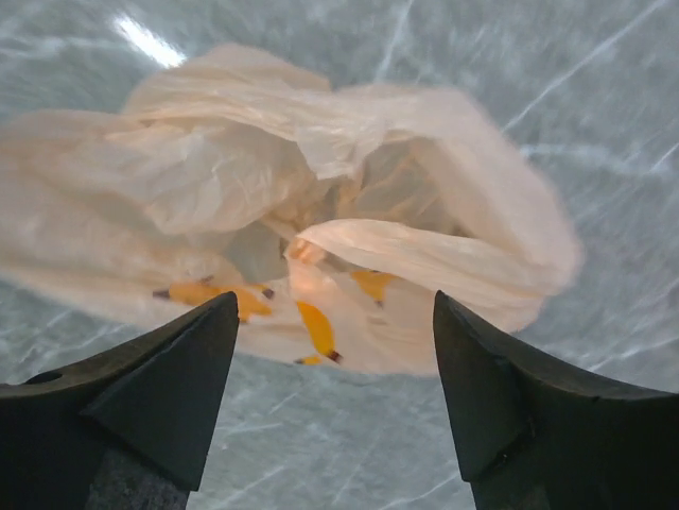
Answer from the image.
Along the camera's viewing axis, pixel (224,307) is 139 mm out.
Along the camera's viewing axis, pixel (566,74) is 359 mm out.
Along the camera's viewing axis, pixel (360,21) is 332 mm out.
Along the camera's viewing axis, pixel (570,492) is 63 mm out.
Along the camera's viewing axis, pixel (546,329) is 385 mm out.
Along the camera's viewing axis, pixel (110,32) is 310 mm out.
